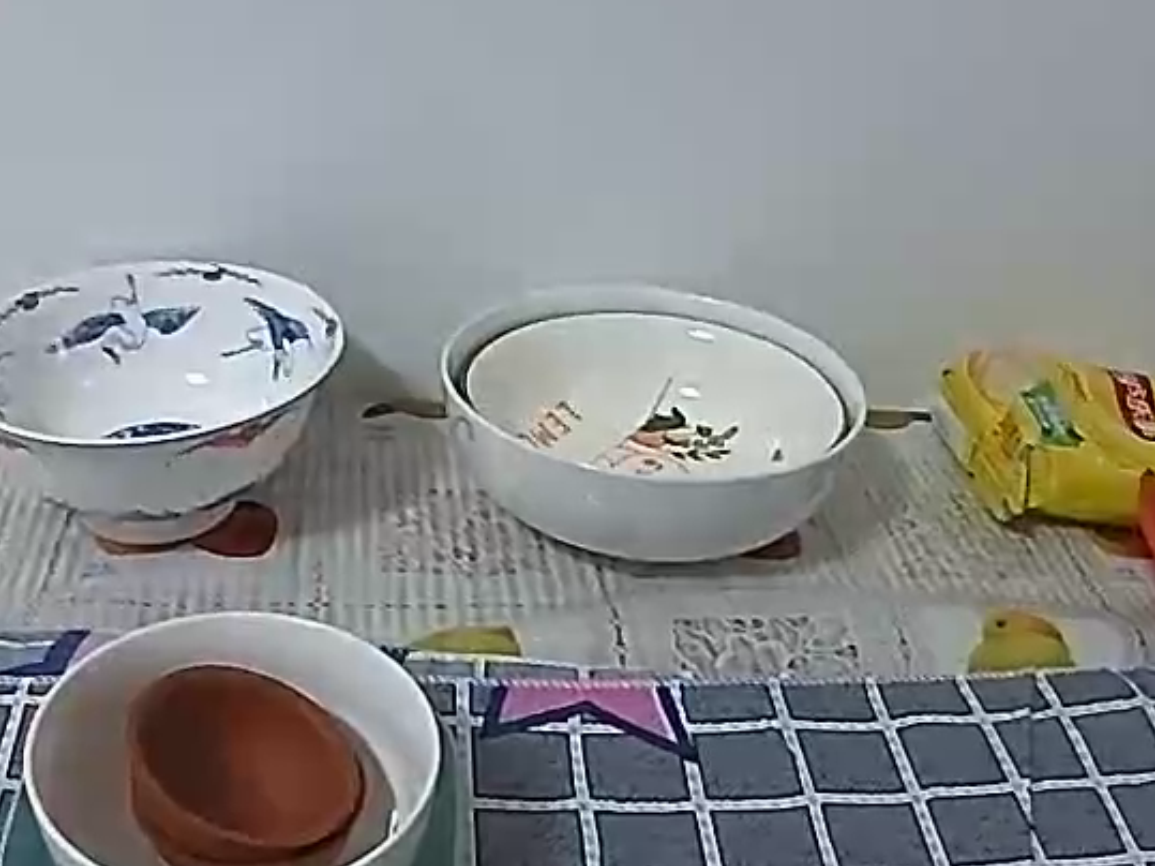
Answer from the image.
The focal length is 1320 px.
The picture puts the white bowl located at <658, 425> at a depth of 65.8 cm.
